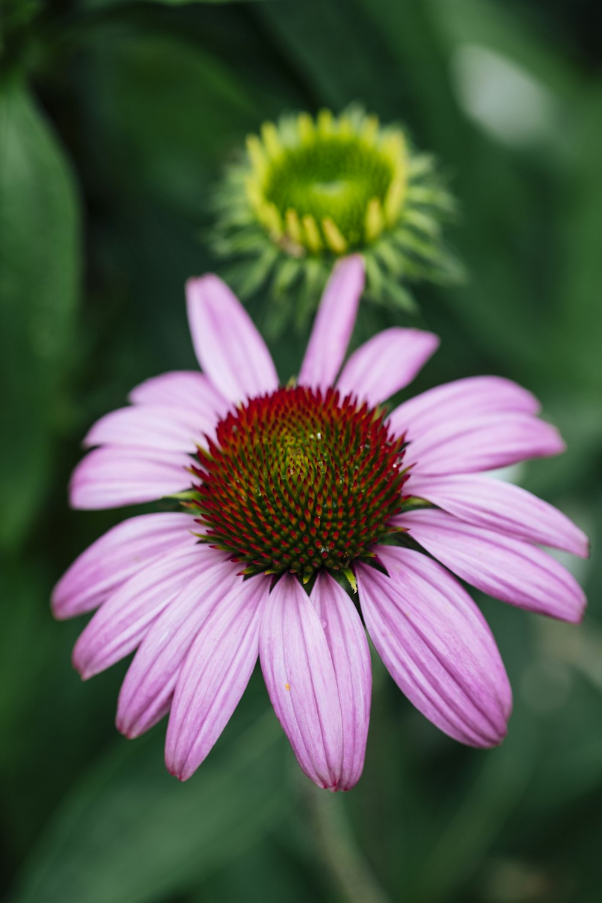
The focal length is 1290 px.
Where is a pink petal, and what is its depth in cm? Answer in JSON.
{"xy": [347, 670], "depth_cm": 19.4}
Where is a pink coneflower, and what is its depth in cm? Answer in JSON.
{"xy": [312, 538], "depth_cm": 21.1}
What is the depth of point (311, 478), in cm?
21.7
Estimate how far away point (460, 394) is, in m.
0.223
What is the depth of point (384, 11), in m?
0.304
